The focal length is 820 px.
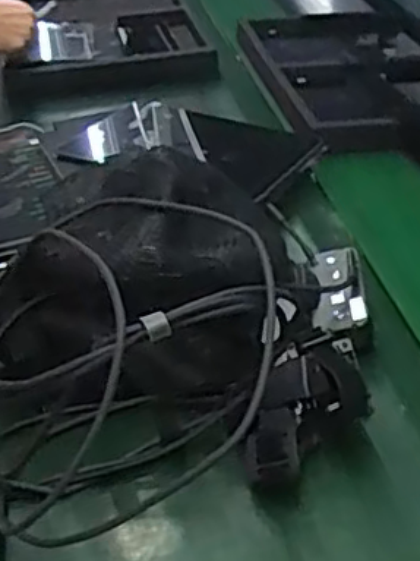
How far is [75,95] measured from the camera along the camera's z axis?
111.7cm

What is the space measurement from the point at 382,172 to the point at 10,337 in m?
0.425

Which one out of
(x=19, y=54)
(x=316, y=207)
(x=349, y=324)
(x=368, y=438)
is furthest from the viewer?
(x=19, y=54)

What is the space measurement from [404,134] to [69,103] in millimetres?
451

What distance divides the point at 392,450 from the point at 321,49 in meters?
0.830

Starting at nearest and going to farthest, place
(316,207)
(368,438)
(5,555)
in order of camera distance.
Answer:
1. (5,555)
2. (368,438)
3. (316,207)

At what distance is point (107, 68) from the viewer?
114.9 cm

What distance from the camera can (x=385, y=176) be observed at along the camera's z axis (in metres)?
0.827

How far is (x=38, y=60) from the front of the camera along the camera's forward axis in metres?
1.132

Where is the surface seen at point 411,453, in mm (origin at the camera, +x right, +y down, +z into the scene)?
(142, 122, 580)

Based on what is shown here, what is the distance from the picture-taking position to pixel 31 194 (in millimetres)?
820

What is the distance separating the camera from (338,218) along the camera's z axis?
82.9cm

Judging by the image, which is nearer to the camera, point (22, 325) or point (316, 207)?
point (22, 325)

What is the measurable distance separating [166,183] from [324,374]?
17.5 cm

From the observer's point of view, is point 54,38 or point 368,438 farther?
point 54,38

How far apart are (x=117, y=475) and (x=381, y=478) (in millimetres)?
180

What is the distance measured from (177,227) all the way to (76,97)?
60.7 cm

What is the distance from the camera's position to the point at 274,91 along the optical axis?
3.731ft

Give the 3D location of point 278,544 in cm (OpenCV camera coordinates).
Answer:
(4.4, 16.7, 52.6)

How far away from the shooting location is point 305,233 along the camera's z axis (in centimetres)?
81.8

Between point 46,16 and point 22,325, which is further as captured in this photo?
point 46,16

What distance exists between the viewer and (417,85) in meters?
1.133

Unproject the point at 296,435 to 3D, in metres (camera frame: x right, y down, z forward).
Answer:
(0.059, 0.105, 0.559)
